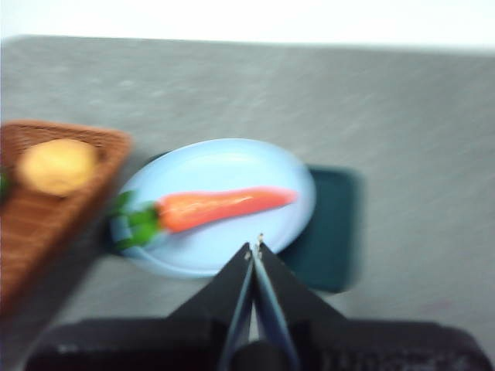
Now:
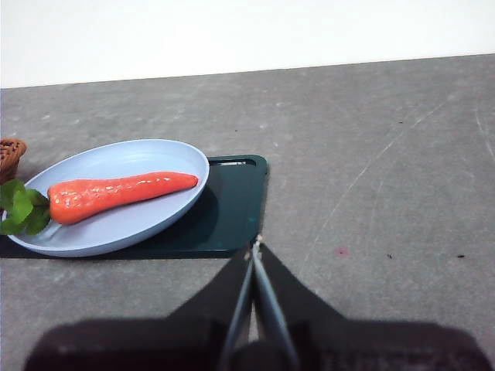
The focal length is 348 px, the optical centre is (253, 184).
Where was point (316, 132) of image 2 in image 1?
[412, 144]
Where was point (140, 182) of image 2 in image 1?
[246, 198]
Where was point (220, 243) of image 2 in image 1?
[325, 275]
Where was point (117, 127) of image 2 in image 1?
[200, 106]
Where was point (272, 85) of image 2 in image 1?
[358, 68]
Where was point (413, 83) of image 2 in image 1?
out of view
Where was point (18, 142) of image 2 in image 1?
[125, 136]
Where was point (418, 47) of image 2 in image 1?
out of view
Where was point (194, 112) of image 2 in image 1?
[277, 97]
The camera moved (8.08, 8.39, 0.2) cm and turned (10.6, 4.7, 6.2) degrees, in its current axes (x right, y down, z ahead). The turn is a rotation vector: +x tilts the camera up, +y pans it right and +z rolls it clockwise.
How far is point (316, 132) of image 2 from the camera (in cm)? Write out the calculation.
Match in image 1: (412, 144)
Lens distortion: small
Without the rotation = (412, 144) rotated by (-10.6, -4.7, -6.2) degrees = (376, 194)
Parallax in y = 194 - 132 = 62 px
Pixels from centre = 194 - 184 = 10 px
Depth = (focal length · move down - pixels from centre · move ahead) / parallax = (348 · 8.39 - 10 · 0.2) / 62 = (2919.72 - 2) / 62 = 2917.72 / 62 = 47.1 cm
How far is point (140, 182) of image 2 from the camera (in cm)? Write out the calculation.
Match in image 1: (246, 198)
Lens distortion: small
Without the rotation = (246, 198) rotated by (-10.6, -4.7, -6.2) degrees = (222, 266)
Parallax in y = 266 - 182 = 84 px
Pixels from centre = 266 - 184 = 82 px
Depth = (focal length · move down - pixels from centre · move ahead) / parallax = (348 · 8.39 - 82 · 0.2) / 84 = (2919.72 - 16.4) / 84 = 2903.32 / 84 = 34.6 cm
